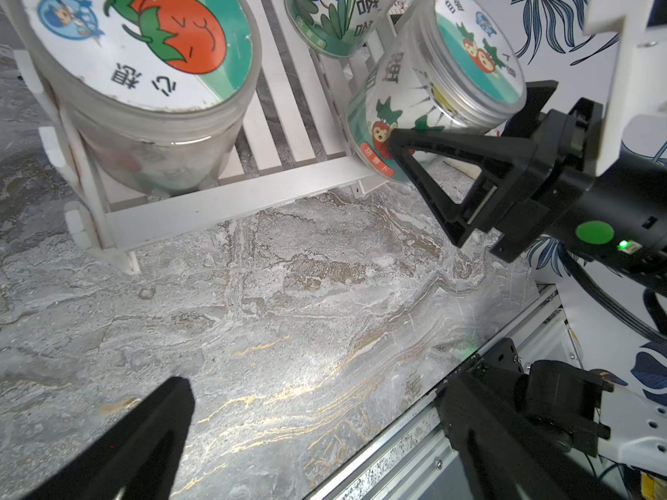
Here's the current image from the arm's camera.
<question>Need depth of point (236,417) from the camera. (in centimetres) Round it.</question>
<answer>Roughly 29 centimetres.</answer>
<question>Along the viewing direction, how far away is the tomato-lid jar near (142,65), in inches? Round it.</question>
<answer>The depth is 4 inches.</answer>
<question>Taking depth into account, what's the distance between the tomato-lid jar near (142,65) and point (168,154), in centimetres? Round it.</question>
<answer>That's roughly 3 centimetres.</answer>
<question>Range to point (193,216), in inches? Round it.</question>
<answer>Looks like 7 inches.</answer>
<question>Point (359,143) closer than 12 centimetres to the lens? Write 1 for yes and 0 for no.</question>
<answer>0</answer>
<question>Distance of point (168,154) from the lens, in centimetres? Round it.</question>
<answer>The depth is 12 centimetres.</answer>
